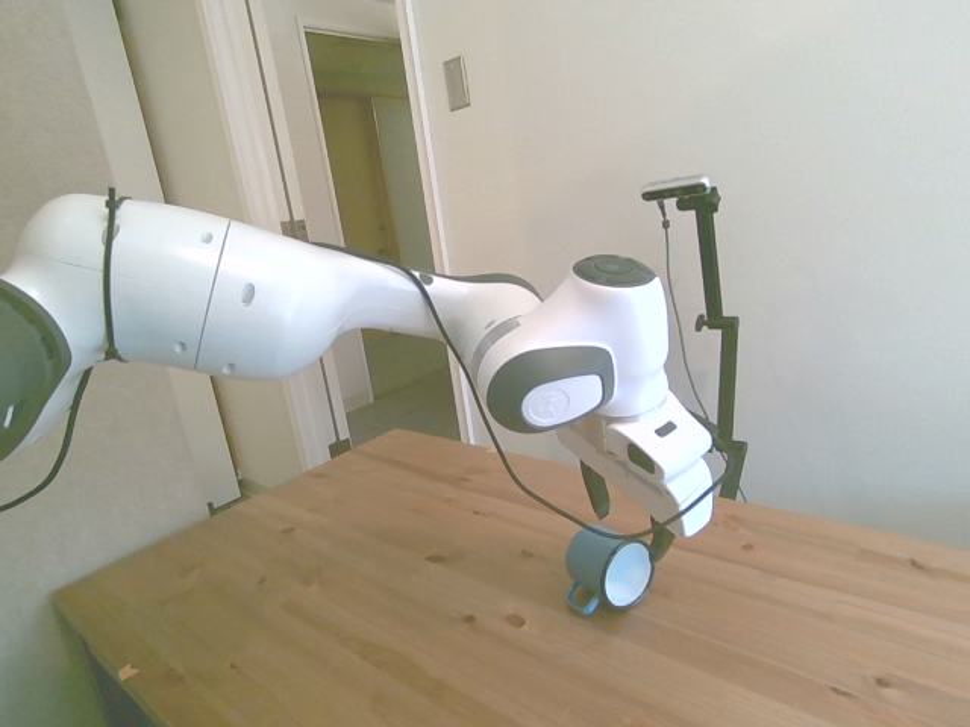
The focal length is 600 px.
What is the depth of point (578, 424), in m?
0.652
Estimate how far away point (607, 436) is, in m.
0.559
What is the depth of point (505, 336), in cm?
50.0
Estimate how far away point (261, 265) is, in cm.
38.3
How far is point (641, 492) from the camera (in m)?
0.594
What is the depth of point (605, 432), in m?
0.557
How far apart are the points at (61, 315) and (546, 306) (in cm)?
33.3
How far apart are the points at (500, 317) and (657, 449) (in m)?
0.179
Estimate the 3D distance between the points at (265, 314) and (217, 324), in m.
0.029
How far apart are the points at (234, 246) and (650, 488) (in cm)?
42.0
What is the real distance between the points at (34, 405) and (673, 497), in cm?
47.3
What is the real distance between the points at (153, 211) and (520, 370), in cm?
27.5
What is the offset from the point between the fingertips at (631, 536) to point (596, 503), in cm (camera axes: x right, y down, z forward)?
-3.8, -3.5, 1.3
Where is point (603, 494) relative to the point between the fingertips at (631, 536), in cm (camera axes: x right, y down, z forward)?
-3.0, -4.7, 0.8
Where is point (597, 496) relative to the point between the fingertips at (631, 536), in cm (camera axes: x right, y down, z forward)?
-3.8, -4.7, 0.2
